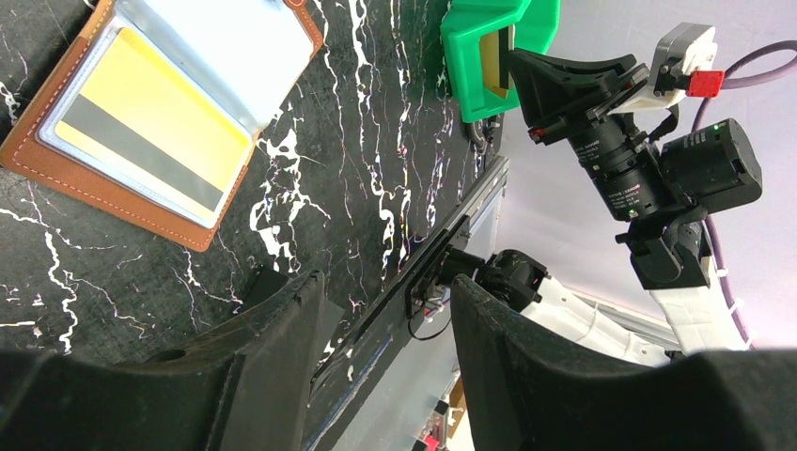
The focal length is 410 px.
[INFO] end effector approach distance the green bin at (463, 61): 13 inches.
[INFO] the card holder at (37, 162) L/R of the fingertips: Left.
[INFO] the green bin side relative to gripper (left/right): Right.
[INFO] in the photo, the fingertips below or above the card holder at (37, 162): Below.
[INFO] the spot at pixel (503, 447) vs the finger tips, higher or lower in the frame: Lower.
